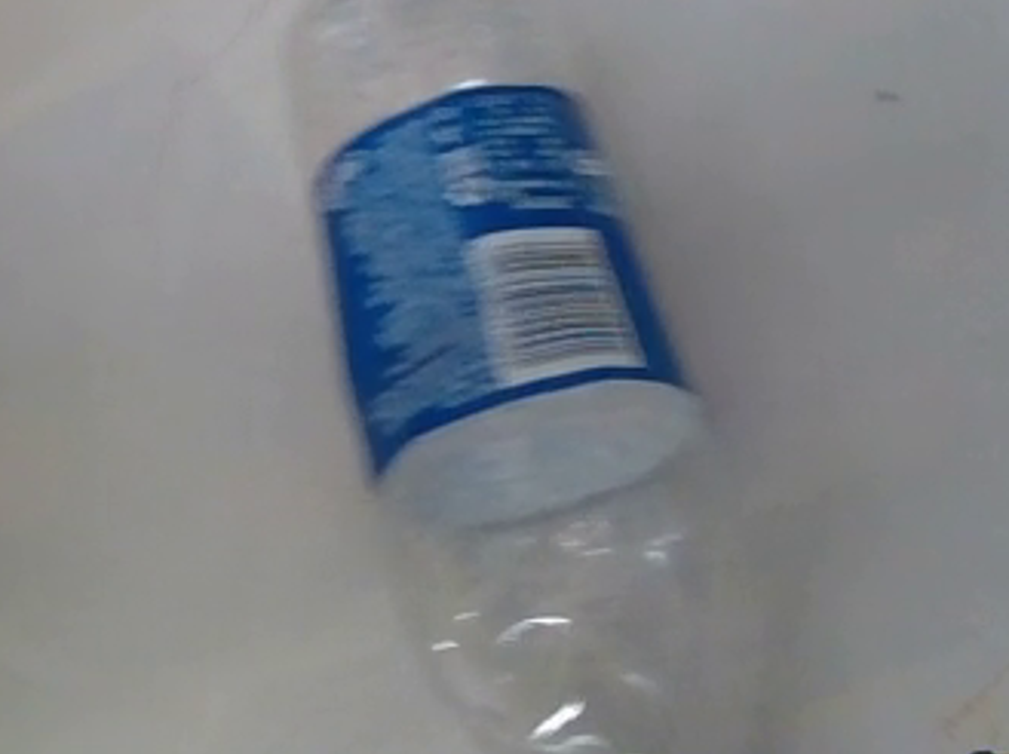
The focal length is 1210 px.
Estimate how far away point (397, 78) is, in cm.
26.8
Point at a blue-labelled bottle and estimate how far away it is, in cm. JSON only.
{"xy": [525, 409], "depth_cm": 21.3}
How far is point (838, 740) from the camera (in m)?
0.217
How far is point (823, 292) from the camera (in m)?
0.258
